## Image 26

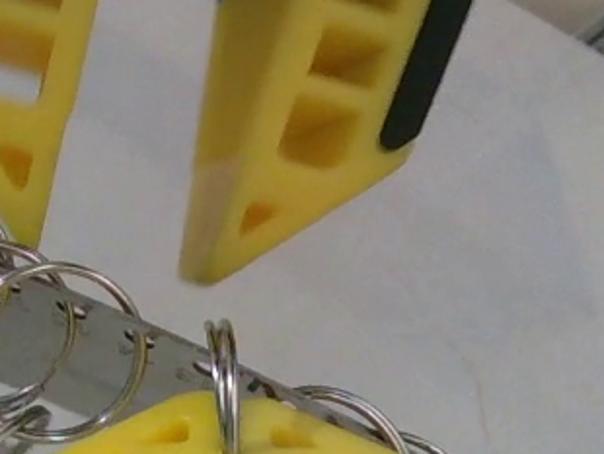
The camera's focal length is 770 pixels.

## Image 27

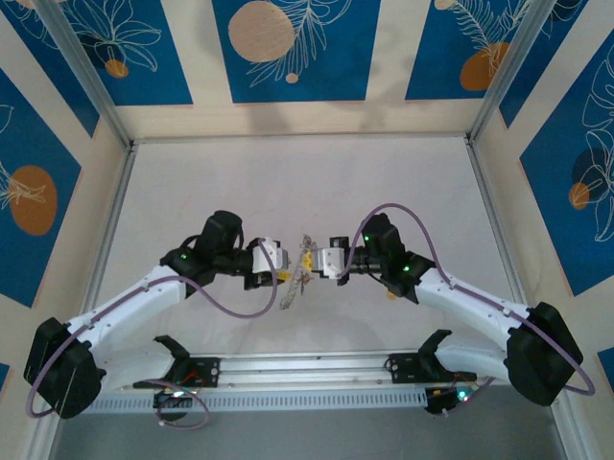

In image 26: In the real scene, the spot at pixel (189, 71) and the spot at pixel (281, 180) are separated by 31.4 cm, point to point.
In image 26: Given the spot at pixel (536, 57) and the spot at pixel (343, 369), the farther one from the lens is the spot at pixel (536, 57).
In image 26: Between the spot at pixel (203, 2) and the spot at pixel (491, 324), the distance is 25.2 cm.
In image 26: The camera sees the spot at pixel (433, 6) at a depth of 11.1 cm.
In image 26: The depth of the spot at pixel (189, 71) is 41.2 cm.
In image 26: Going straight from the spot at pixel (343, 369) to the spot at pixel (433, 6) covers 27.6 cm.
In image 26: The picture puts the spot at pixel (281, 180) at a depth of 11.4 cm.
